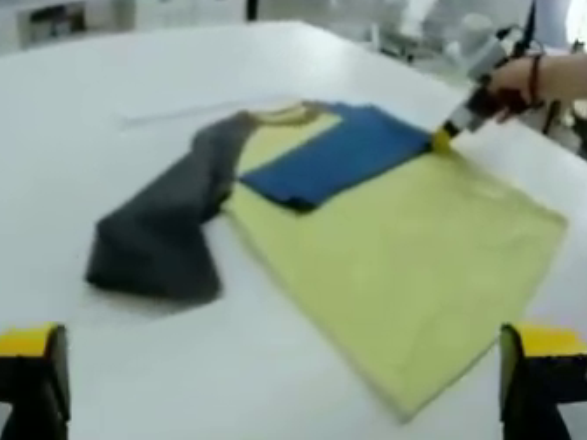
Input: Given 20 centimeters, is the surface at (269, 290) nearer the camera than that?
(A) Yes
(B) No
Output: B
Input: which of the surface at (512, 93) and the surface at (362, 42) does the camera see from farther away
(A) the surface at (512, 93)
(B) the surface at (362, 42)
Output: B
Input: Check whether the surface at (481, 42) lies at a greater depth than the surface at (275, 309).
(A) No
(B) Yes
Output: B
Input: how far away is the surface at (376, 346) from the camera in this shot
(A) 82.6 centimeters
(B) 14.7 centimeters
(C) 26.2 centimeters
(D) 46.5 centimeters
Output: C
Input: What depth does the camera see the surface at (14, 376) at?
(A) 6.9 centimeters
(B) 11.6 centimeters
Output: A
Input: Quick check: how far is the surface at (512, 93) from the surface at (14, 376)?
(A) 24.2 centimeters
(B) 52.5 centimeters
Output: B
